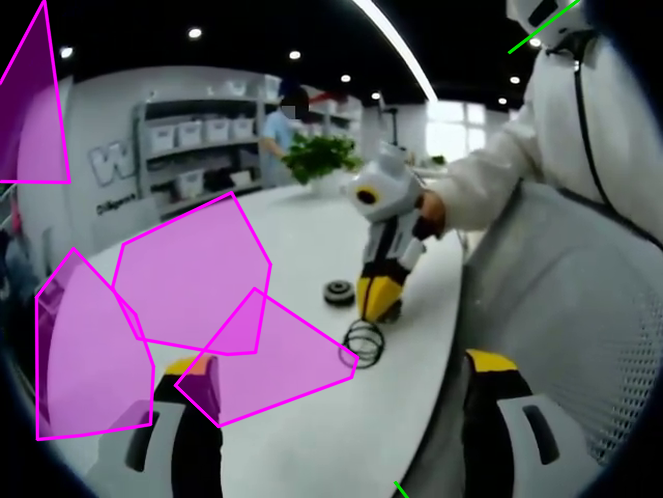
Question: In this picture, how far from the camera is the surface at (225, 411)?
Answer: About 5.5 inches.

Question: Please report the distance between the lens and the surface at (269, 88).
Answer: About 86.4 inches.

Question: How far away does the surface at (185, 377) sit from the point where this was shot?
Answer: About 2.6 inches.

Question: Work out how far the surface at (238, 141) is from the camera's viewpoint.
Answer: About 79.8 inches.

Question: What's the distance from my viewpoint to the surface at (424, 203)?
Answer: About 9.9 inches.

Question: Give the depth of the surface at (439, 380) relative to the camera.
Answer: About 6.6 inches.

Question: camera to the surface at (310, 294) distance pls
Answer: About 12.1 inches.

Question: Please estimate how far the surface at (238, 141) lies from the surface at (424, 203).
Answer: About 96.3 inches.

